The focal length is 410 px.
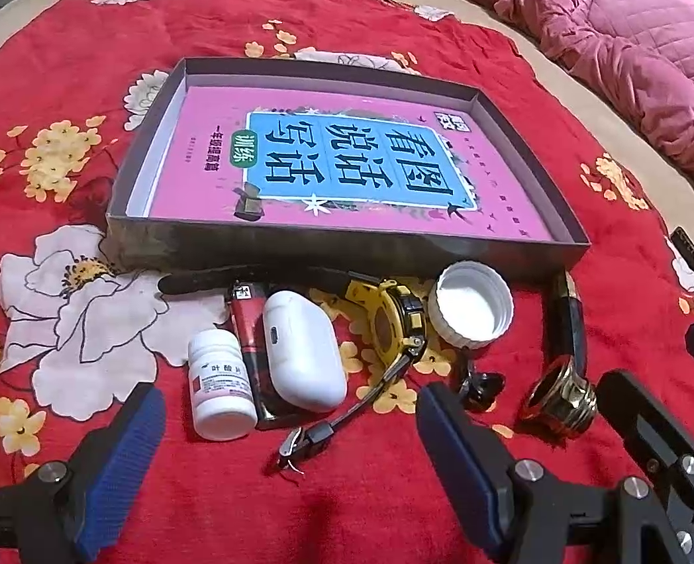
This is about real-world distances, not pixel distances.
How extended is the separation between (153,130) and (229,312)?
154 mm

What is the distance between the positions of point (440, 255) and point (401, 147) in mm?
131

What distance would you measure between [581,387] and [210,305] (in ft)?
0.666

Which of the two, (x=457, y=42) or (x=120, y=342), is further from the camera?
(x=457, y=42)

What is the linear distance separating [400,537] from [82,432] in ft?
0.482

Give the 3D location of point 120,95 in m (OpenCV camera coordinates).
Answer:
(-0.196, -0.168, 0.292)

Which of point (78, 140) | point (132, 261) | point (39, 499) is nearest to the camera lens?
point (39, 499)

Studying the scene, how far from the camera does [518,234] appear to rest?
27.9 centimetres

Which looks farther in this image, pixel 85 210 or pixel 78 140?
pixel 78 140

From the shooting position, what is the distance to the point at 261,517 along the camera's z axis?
0.144m

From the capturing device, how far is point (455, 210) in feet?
0.928

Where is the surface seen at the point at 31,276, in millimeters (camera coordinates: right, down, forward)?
(-170, -3, 172)

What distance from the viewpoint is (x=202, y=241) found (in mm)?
197

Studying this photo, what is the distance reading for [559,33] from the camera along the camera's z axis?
26.52 inches

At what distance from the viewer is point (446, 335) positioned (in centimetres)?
21.7

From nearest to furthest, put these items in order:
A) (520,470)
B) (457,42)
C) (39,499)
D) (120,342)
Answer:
1. (39,499)
2. (520,470)
3. (120,342)
4. (457,42)

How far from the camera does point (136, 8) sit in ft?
1.450

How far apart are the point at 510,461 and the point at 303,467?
10.6 cm

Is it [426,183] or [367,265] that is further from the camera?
[426,183]

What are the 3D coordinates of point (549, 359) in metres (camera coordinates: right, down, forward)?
(0.129, 0.048, 0.230)

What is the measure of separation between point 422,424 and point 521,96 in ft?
1.680

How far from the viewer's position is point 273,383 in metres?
0.169

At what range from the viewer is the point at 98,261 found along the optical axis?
0.635 feet
